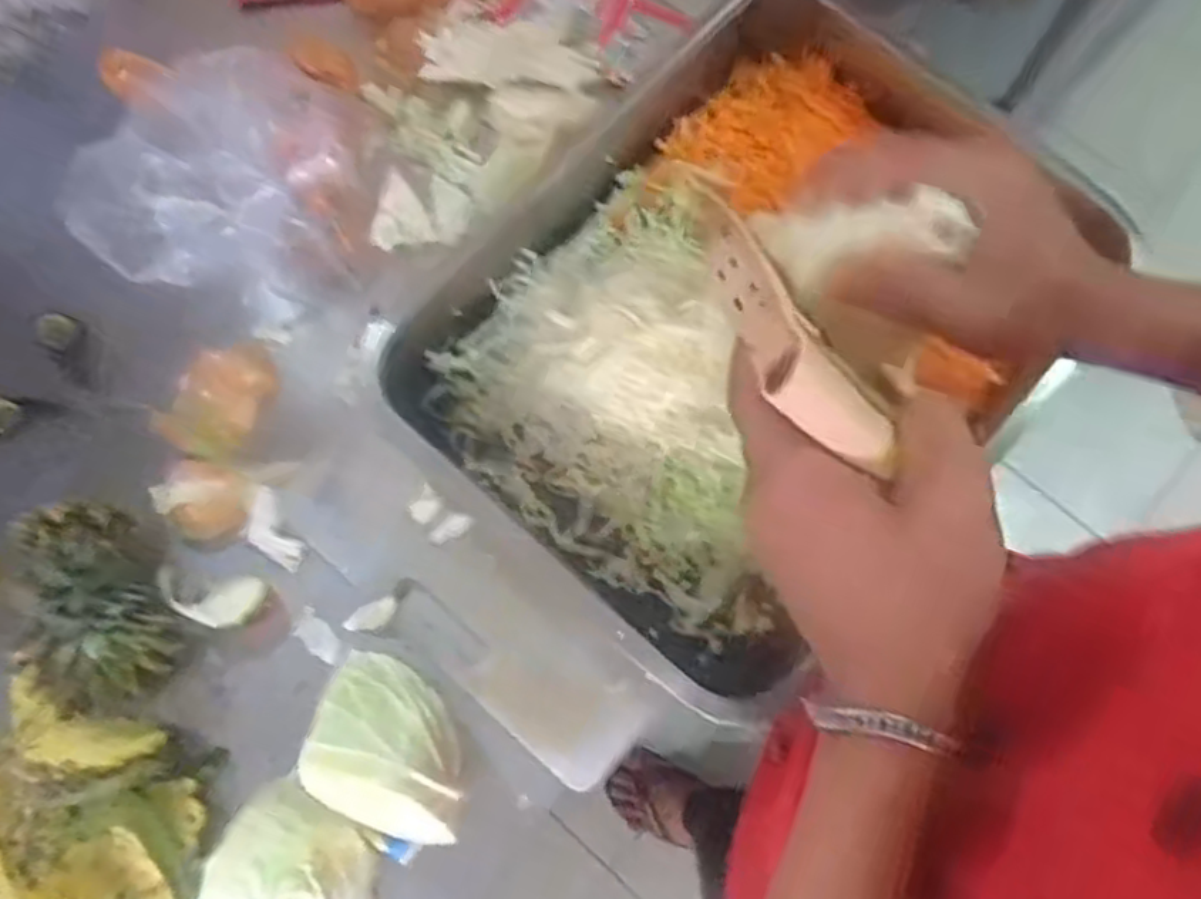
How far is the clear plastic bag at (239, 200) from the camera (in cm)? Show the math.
Edge pixels: (61, 185), (380, 185)
Physical span: about 21.8 cm
Apparent span = 380 - 61 = 319 px
Focal length: about 900 px
Distance = focal length * physical span / apparent span = 900 * 21.8 / 319 = 61.5 cm
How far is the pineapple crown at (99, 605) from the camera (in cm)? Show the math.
Edge pixels: (96, 502), (96, 709)
Physical span: about 13.0 cm
Apparent span = 709 - 502 = 207 px
Distance = focal length * physical span / apparent span = 900 * 13.0 / 207 = 56.5 cm
